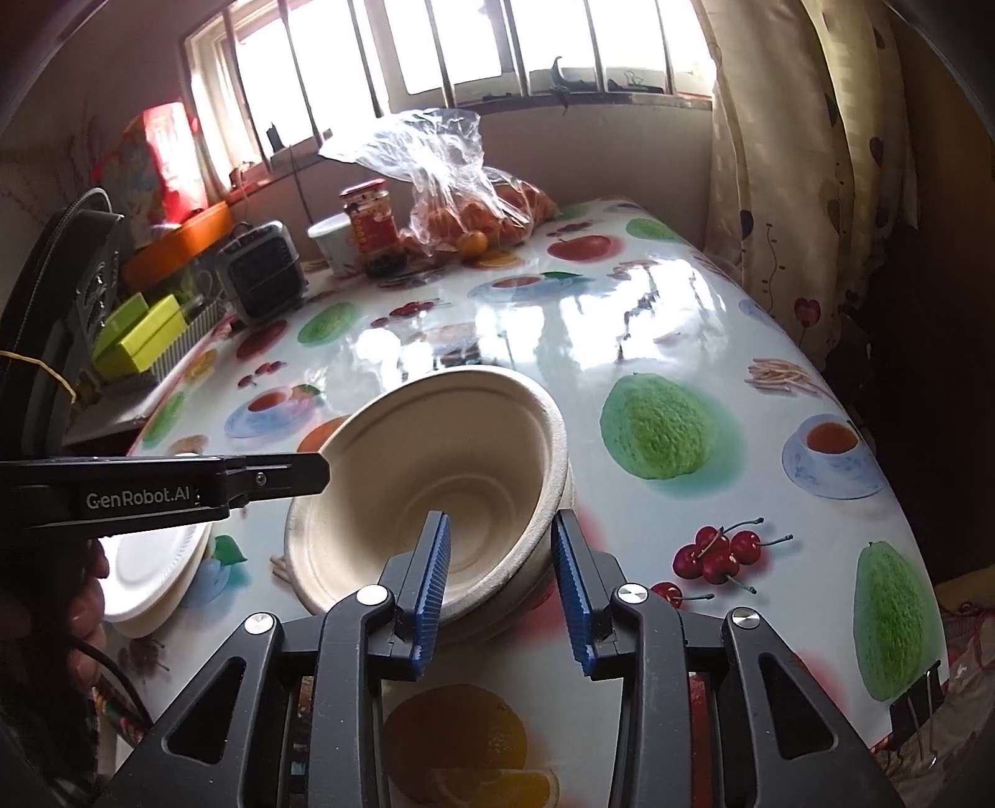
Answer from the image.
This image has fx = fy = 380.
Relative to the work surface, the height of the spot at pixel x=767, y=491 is 0.0 cm.
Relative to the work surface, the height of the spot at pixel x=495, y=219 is 4.4 cm.
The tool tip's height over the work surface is 6.1 cm.
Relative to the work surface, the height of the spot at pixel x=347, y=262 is 2.3 cm.
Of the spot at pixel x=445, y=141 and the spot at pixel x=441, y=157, the spot at pixel x=441, y=157 is lower.
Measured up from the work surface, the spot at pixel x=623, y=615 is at 9.3 cm.
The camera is 17.7 cm above the work surface.
